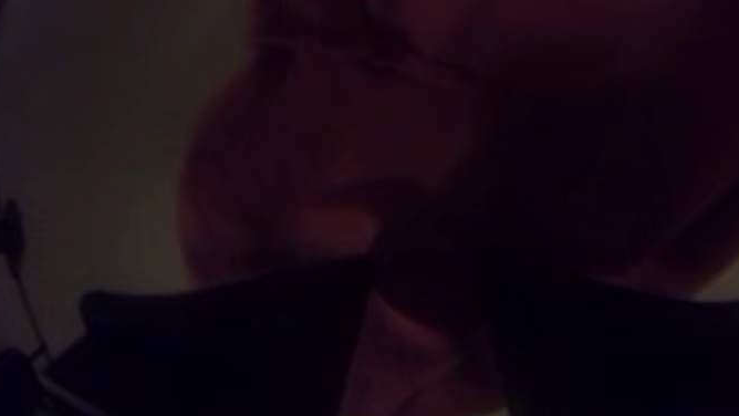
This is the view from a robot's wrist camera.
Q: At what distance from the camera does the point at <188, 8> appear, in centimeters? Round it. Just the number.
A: 15
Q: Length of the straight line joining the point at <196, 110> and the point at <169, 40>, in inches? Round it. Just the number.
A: 2
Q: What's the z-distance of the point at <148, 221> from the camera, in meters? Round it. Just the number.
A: 0.16
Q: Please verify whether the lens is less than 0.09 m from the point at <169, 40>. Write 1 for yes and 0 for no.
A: 0
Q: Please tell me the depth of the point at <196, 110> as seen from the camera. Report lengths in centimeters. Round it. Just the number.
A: 15
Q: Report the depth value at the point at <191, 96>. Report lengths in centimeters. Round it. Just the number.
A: 15
